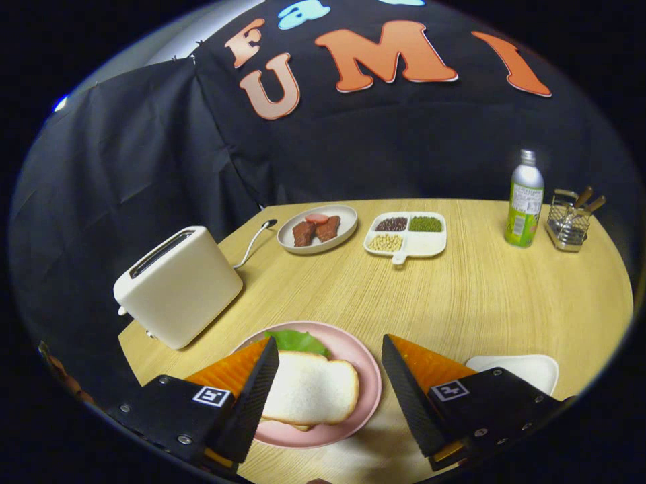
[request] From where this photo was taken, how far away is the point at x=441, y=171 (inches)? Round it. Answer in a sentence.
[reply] That's 22 in.
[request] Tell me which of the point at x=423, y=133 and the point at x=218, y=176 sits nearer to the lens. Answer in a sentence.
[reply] The closer one is the point at x=423, y=133.
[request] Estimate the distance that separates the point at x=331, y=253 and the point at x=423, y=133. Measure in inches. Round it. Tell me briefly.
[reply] 18 in
